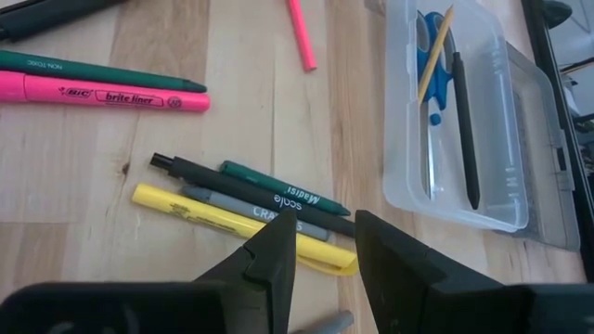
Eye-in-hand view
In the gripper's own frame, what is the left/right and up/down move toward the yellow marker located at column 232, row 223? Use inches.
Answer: 1.7 inches to the left and 0.9 inches down
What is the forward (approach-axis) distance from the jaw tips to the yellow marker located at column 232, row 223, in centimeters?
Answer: 3.8 centimeters
